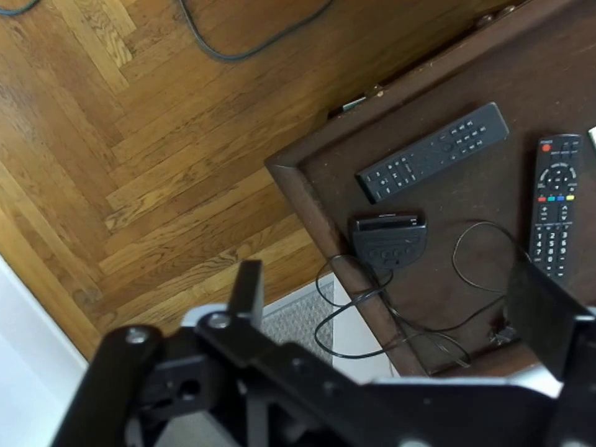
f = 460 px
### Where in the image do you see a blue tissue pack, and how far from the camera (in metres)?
I don't see a blue tissue pack.

### Find the plainer remote and give the pixel.
column 431, row 153

### Is the spot at column 51, row 199 less than 0.64 m out from the lens?
no

### camera to the spot at column 141, row 52 distance pls
Use metres.
approximately 1.20 m

